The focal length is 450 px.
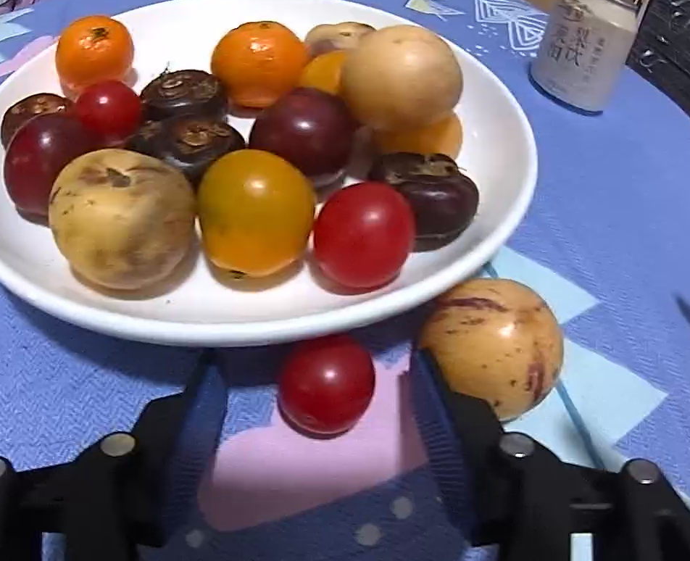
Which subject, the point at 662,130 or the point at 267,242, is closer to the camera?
the point at 267,242

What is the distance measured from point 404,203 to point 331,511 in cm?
9.1

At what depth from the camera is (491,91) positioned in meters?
0.20

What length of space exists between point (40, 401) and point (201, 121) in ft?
0.39

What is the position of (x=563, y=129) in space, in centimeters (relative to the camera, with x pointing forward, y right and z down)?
(25.4, 14.4, -9.5)

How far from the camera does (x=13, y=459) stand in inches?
3.93

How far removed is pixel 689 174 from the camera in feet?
0.82

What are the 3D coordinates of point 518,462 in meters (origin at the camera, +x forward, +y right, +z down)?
(0.075, 0.033, 0.034)

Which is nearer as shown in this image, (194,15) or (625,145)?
(194,15)

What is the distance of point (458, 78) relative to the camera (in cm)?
14.9

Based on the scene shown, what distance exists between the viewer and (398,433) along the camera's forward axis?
0.13 meters

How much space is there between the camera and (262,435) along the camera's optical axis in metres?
0.12

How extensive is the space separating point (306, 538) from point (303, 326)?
59 mm

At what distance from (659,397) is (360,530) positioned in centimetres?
12.7

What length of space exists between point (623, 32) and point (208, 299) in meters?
0.29

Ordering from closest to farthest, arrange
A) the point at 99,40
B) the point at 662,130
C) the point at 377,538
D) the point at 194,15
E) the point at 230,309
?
the point at 377,538
the point at 230,309
the point at 99,40
the point at 194,15
the point at 662,130

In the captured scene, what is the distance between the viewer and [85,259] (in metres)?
0.11

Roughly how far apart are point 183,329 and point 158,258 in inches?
1.21

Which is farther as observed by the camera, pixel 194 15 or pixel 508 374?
pixel 194 15

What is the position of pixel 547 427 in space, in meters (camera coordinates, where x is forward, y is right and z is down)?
(0.133, 0.068, 0.050)

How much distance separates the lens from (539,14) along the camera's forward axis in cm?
37.9

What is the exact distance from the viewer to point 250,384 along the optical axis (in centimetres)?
13.1

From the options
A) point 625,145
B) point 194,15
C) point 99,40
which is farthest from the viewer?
point 625,145
